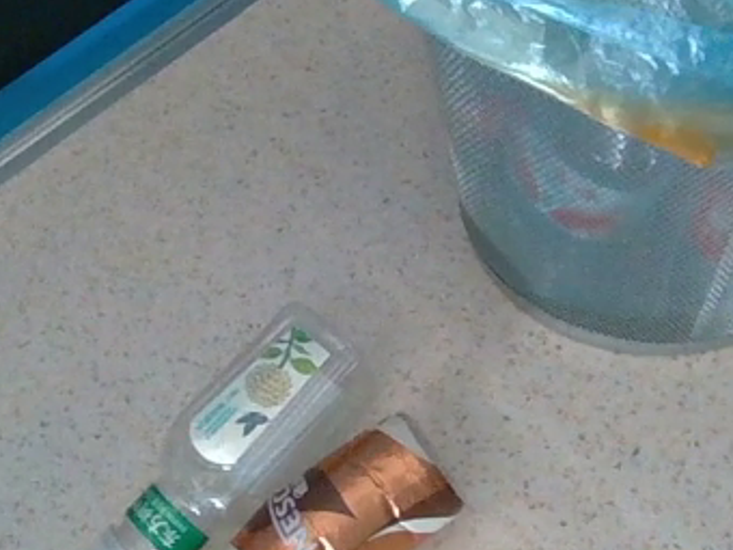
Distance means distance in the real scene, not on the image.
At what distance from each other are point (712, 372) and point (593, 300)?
81mm

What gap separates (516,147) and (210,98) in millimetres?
319

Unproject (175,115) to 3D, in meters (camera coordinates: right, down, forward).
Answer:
(-0.137, -0.115, 0.602)

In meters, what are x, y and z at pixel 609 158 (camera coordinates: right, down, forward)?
(0.090, -0.044, 0.314)

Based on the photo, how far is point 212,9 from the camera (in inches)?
26.93

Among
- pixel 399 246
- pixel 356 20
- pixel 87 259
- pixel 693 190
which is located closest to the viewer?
pixel 693 190

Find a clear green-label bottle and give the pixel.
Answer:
(233,438)

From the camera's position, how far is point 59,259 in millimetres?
551

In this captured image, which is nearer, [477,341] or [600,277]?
[600,277]

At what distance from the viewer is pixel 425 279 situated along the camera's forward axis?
1.631 feet

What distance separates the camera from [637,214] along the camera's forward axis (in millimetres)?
339

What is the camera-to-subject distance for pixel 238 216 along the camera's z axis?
0.544 meters

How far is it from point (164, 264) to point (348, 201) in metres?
0.123

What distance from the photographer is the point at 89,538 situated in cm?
44.9

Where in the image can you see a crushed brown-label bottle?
(315, 546)

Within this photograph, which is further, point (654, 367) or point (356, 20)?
point (356, 20)

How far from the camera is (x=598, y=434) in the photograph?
1.421 feet

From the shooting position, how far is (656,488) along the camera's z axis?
0.415 metres

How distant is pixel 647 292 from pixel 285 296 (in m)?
0.213
